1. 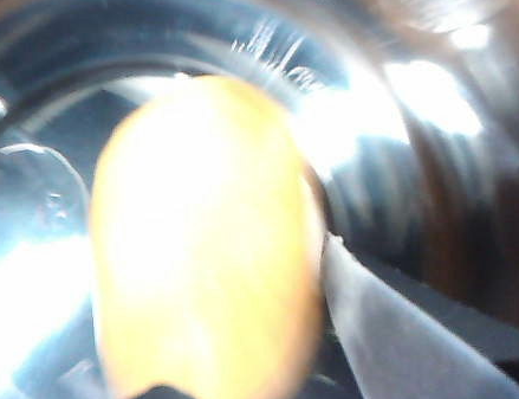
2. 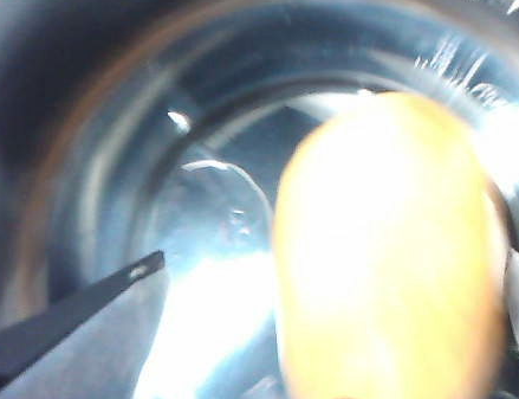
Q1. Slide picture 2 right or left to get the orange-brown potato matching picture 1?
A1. Left.

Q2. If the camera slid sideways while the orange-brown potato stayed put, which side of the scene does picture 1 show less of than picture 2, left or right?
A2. Left.

